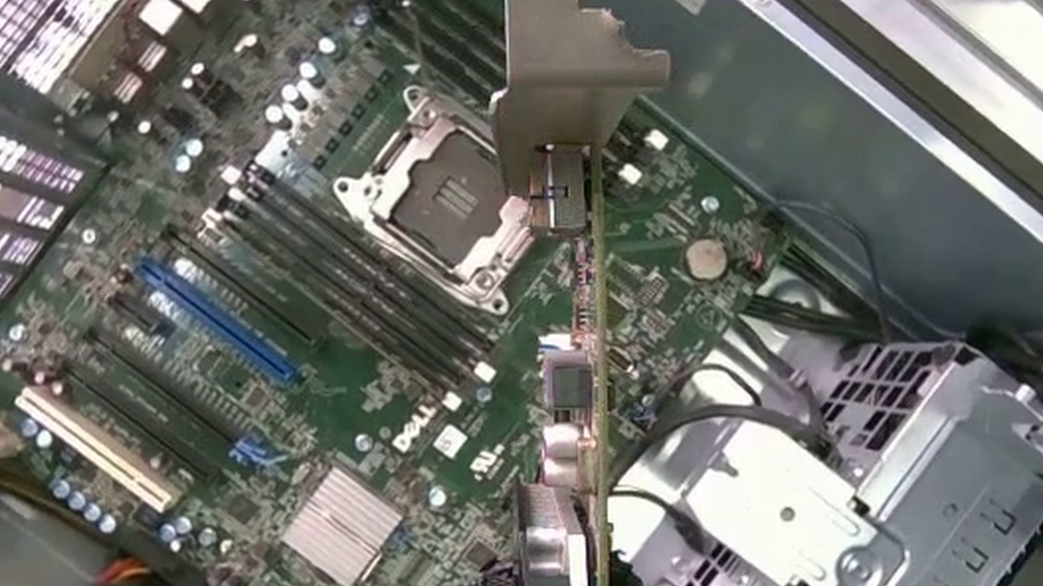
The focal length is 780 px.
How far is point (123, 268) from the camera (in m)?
0.37
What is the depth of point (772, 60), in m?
0.26
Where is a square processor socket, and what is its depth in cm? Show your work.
Position in the image: (434, 206)
Opposite edges: (384, 147), (523, 255)
Apparent size = sqrt((523 - 384)**2 + (255 - 147)**2) = 176 px
Real size ~ 8.4 cm
Distance = focal length * real size / apparent size = 780 * 8.4 / 176 = 37.2 cm
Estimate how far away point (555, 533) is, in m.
0.14
